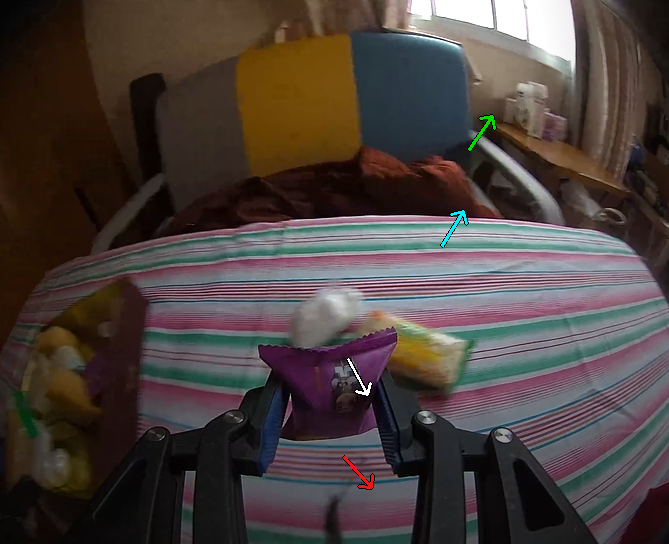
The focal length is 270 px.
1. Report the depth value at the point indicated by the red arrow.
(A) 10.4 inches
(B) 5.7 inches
B
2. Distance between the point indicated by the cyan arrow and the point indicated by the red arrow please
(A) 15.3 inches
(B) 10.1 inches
A
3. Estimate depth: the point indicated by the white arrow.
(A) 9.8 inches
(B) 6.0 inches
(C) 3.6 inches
C
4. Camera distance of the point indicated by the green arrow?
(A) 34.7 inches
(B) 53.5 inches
A
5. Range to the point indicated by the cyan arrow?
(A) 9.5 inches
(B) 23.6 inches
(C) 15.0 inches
C
